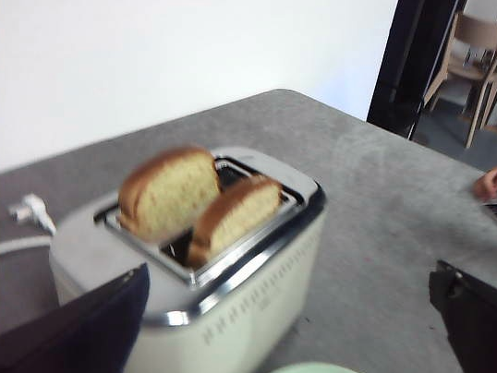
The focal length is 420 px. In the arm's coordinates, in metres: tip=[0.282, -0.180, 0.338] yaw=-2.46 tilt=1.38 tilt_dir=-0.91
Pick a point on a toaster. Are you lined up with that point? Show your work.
Toaster: pixel (203, 293)
Going straight down, the gripper lands: below the image
Offset right in the image ≈ -0.050 m
Offset up in the image ≈ 0.127 m
Image right, in the arm's axes = (cos(yaw), sin(yaw)) = (cos(-2.46), sin(-2.46)) = (-0.777, -0.630)
Image up, in the arm's axes = (-sin(yaw), cos(yaw)) = (0.630, -0.777)
Move = offset right × image right + offset up × image up = -0.050 × (-0.777, -0.630) + 0.127 × (0.630, -0.777) = (0.119, -0.067) m
New position = tip + move = (0.282, -0.180) + (0.119, -0.067) = (0.401, -0.247) m
Distance to move = √(0.119² + (-0.067)²) = 0.137 m
Lined up (within 0.02 m)? 0.137 ≥ 0.02, so no
